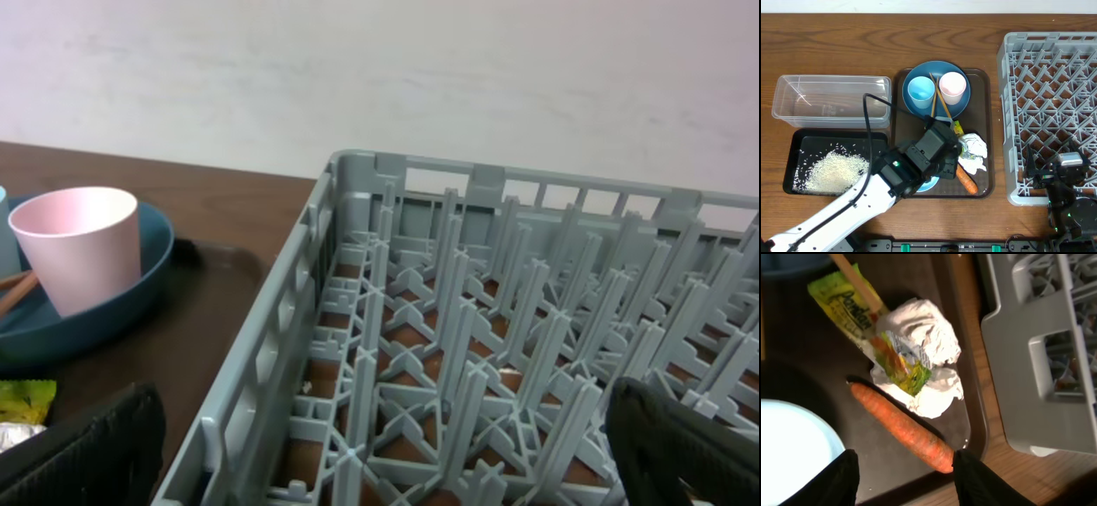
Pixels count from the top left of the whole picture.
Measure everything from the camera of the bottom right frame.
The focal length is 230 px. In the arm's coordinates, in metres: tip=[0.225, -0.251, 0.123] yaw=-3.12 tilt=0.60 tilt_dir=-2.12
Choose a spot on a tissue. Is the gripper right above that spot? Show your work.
Tissue: pixel (924, 324)
Spot straight below the gripper: (855, 420)
Error right in the picture ≈ 0.049 m
Error up in the picture ≈ 0.086 m
Picture right, in the arm's axes = (cos(yaw), sin(yaw)) = (cos(-3.12), sin(-3.12)) = (-1.000, -0.022)
Picture up, in the arm's axes = (-sin(yaw), cos(yaw)) = (0.022, -1.000)
Move = error right * picture right + error up * picture up = 0.049 * (-1.000, -0.022) + 0.086 * (0.022, -1.000) = (-0.047, -0.087) m
Target = tip + move = (0.225, -0.251) + (-0.047, -0.087) = (0.178, -0.338) m
Length of the move = sqrt((-0.047)^2 + (-0.087)^2) = 0.099 m
Lined up (within 0.02 m)? 0.099 >= 0.02, so no
